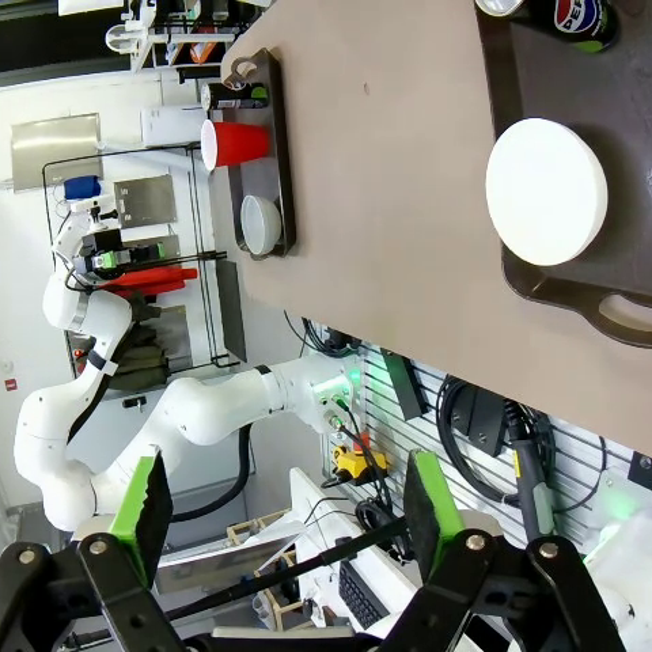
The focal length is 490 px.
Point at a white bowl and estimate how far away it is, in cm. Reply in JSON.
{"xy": [260, 213], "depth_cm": 88.6}
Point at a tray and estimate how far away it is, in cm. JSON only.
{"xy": [633, 98], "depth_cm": 26.6}
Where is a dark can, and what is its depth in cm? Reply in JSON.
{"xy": [586, 23], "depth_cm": 23.7}
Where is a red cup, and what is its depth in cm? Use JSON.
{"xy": [228, 143], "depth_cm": 83.7}
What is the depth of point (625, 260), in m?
0.314
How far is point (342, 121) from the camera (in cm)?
64.3
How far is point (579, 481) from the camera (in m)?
0.545
